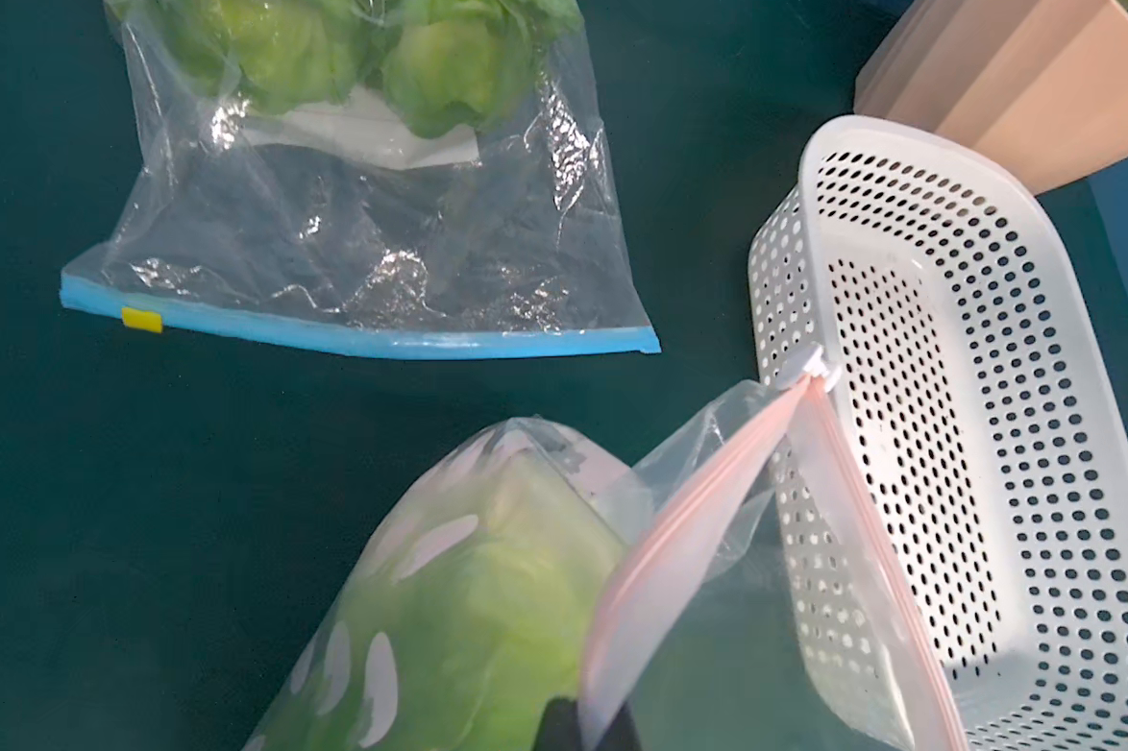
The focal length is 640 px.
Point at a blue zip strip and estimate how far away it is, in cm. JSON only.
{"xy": [87, 297], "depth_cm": 24.9}
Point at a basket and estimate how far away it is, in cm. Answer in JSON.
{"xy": [908, 256], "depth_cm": 48.6}
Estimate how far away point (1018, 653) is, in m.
0.413
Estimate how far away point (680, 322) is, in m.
0.391
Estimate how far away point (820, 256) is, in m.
0.336
